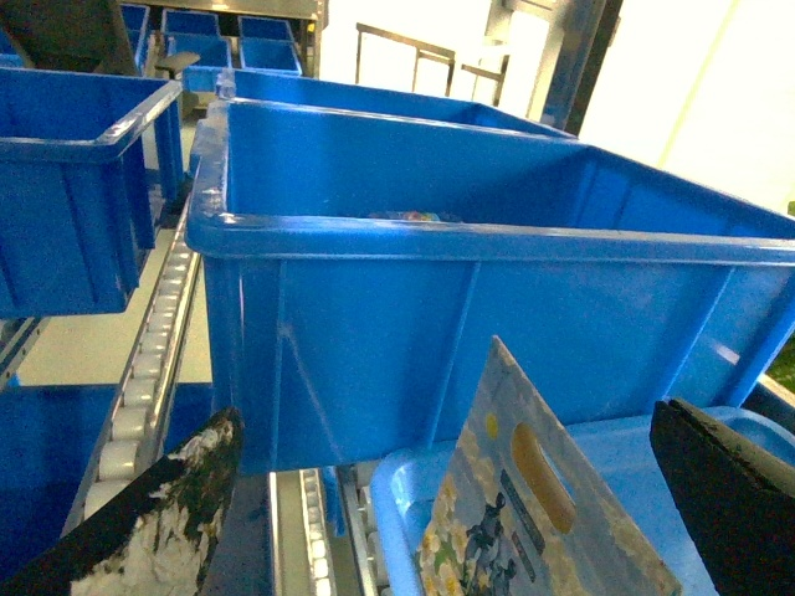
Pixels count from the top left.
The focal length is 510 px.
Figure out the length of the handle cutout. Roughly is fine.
About 4 cm
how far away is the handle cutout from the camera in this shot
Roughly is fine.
About 19 cm
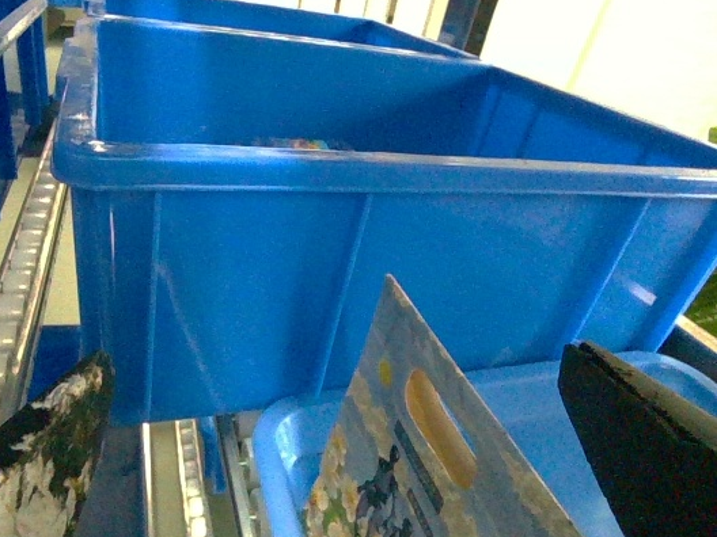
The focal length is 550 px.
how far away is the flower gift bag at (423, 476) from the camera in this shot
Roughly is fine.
About 19 cm
